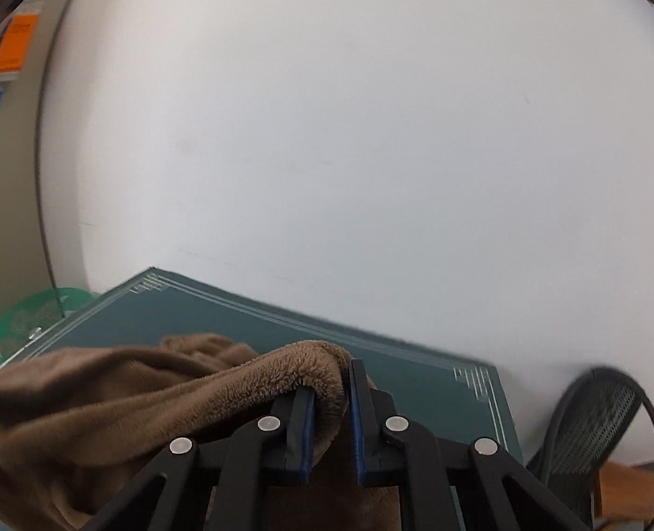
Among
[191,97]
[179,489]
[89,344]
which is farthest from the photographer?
[191,97]

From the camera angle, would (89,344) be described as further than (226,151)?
No

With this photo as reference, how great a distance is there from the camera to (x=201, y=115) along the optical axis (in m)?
0.450

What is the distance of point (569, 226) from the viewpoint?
0.355 meters

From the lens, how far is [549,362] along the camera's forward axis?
44.2cm

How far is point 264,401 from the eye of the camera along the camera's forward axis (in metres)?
0.095

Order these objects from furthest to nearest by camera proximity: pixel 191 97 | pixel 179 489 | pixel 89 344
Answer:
pixel 191 97 > pixel 89 344 > pixel 179 489

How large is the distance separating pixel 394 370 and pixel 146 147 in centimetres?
66.8

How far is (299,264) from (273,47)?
38.9 cm

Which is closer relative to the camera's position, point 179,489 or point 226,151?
point 179,489

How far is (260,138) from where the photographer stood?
1.452 feet

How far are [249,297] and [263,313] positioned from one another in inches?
2.89

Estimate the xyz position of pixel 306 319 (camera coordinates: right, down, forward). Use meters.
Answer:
(-0.038, 0.100, 0.523)

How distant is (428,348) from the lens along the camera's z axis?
0.505 m

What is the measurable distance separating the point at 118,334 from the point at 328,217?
1.284 ft

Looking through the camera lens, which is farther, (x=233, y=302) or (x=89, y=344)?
(x=233, y=302)

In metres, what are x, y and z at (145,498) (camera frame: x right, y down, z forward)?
(-0.047, 0.057, 0.043)

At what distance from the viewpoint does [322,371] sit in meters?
0.096

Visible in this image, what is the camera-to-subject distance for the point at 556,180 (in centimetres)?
33.7

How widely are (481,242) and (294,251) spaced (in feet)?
1.039

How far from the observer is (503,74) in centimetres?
30.3

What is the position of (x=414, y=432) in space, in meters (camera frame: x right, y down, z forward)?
(0.025, 0.047, 0.069)

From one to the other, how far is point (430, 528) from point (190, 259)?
624 mm
